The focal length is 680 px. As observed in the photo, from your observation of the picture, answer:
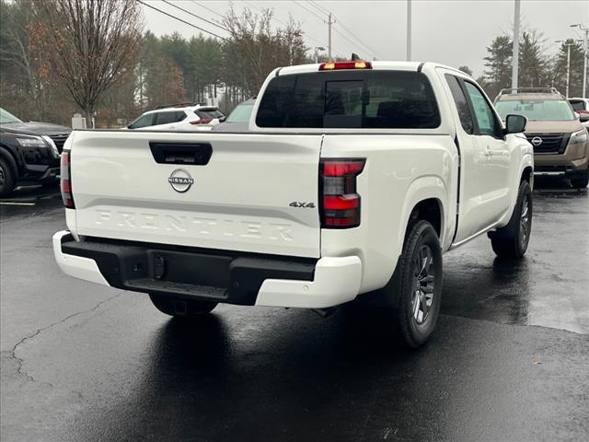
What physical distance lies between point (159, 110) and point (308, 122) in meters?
16.6

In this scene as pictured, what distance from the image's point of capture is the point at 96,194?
4.28 meters

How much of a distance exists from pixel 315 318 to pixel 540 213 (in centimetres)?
670

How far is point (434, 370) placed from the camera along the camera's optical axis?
423cm

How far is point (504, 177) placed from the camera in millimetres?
6414

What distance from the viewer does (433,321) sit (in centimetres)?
479

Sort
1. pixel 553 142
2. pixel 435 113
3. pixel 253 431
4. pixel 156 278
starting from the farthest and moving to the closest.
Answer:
pixel 553 142 > pixel 435 113 > pixel 156 278 > pixel 253 431

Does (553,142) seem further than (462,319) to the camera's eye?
Yes

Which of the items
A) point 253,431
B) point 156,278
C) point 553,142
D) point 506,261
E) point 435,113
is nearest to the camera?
point 253,431

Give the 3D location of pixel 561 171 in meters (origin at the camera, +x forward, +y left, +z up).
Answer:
(13.52, -5.28, 0.97)

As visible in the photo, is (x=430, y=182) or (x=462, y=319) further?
(x=462, y=319)

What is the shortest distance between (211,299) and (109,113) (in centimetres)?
5227

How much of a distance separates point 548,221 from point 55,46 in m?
18.3

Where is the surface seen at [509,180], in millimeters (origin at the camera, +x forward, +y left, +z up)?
(6578, -2065, 385)

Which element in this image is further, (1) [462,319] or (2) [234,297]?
(1) [462,319]

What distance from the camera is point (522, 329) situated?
5.02 m

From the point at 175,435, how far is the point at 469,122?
11.4 feet

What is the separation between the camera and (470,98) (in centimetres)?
582

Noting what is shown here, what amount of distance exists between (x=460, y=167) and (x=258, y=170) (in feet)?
6.63

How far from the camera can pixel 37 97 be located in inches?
1914

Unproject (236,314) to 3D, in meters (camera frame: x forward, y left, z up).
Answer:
(5.50, 0.46, -0.75)

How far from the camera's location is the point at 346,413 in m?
3.64

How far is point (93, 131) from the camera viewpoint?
4305 mm
